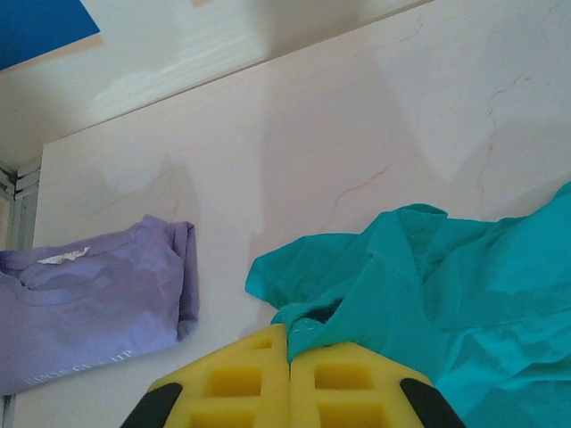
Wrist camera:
In this photo, of the point at (550, 283) and the point at (66, 61), the more distant one is the point at (66, 61).
Measured from the camera, the farther of the point at (251, 18) and the folded lavender garment at (90, 303) is the point at (251, 18).
The distance between the camera and the teal shirt at (428, 295) comes out to 31.5 cm.
Measured in 3D, the distance from the folded lavender garment at (90, 303) to the teal shirt at (428, 295) is 33.0 cm.
The point at (521, 100) is farther from the camera than the point at (541, 227) by 13.0 cm.
The distance from the point at (550, 283) to the point at (461, 35) is 39.5 cm.
In the real scene, the point at (251, 18) and the point at (541, 227) are separated by 46.2 cm, point to point.
The distance separating the point at (47, 96) and the point at (66, 61) is roughly 6.6 cm.
